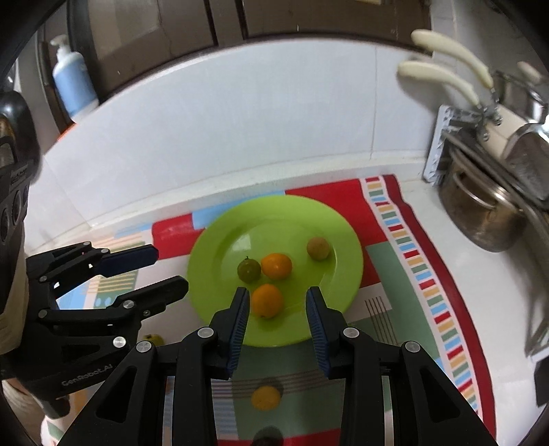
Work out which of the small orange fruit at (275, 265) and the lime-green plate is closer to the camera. small orange fruit
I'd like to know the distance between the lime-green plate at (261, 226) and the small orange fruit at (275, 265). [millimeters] 86
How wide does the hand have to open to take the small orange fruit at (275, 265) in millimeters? 35
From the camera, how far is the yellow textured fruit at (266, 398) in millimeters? 147
